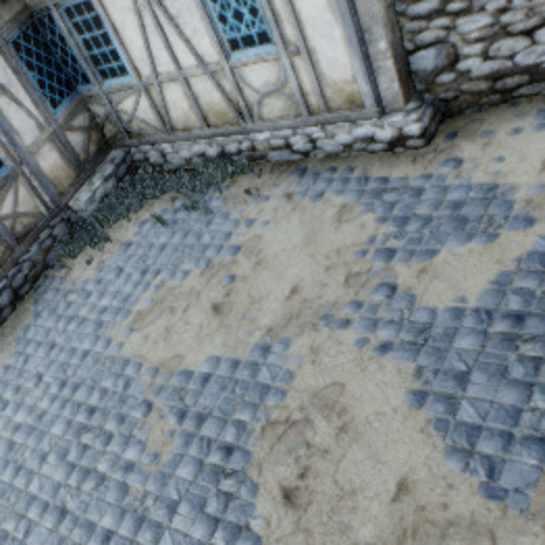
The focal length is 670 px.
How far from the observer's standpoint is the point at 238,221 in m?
9.16

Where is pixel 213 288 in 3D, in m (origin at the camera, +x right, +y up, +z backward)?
(-0.78, -0.22, -8.30)

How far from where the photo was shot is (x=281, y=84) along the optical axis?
30.1 feet

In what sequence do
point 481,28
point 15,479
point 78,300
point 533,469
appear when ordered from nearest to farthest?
point 533,469
point 15,479
point 481,28
point 78,300

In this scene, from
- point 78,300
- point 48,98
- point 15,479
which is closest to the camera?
point 15,479

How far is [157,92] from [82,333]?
3844 mm

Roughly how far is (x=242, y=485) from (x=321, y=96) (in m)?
5.16

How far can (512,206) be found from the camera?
749 centimetres

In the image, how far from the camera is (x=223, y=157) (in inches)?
405

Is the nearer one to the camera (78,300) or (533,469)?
(533,469)

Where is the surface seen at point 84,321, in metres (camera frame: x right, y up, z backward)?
(-2.59, -0.67, -8.80)

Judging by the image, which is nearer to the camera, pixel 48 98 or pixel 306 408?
pixel 306 408

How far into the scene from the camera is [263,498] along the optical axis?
19.0 feet

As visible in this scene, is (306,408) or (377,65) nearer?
(306,408)

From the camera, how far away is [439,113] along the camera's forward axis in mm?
8954

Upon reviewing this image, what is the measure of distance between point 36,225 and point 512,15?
6.75 metres

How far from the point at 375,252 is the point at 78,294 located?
424cm

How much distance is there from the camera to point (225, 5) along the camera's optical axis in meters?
8.67

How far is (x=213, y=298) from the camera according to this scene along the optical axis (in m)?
8.14

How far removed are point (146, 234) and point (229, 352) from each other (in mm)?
3203

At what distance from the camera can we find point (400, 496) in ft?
17.8

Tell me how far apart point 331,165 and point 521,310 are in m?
3.63

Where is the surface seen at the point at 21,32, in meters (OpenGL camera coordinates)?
(-3.75, 3.51, -9.89)
